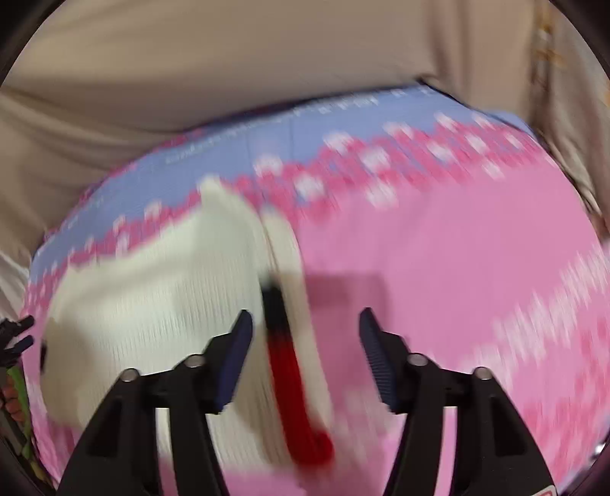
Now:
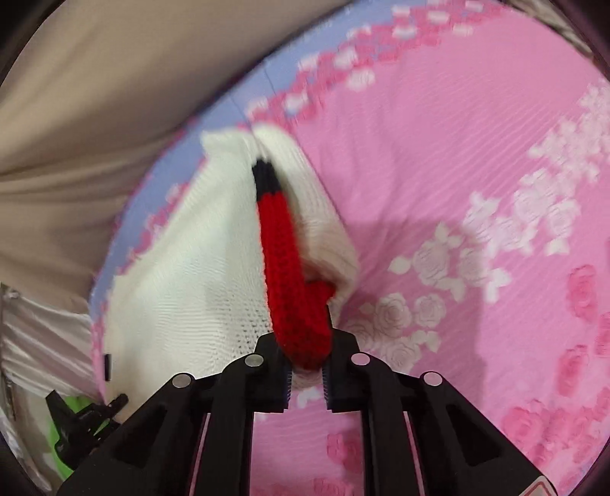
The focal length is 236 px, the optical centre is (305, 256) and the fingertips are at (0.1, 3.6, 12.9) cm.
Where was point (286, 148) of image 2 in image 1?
[285, 241]
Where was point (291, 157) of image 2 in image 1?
[288, 254]
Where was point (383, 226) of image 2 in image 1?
[353, 348]
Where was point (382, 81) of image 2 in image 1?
[403, 207]
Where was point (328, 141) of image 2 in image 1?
[330, 256]
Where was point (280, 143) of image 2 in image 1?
[281, 232]
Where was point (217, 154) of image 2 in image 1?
[214, 209]
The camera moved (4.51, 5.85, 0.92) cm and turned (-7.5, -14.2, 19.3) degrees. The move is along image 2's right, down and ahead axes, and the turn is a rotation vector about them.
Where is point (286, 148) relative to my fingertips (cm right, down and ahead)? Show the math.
Match in image 1: (285, 241)
Lens distortion: too large to triangulate
Depth by eye ≈ 20.1 cm
Right of the camera ≈ -1.8 cm
Down from the camera ≈ -9.9 cm
From the fingertips = (right, down, depth) − fingertips = (-1.8, -9.9, 20.1) − (0.1, 3.6, 12.9) = (-1.9, -13.5, 7.2) cm
Between the fingers? no
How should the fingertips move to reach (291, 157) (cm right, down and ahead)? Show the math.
Match in image 1: (288, 254)
Lens distortion: too large to triangulate
Depth by eye ≈ 19.4 cm
Right of the camera ≈ -1.3 cm
Down from the camera ≈ -8.7 cm
From the fingertips = (right, down, depth) − fingertips = (-1.3, -8.7, 19.4) − (0.1, 3.6, 12.9) = (-1.4, -12.3, 6.5) cm
Between the fingers? no
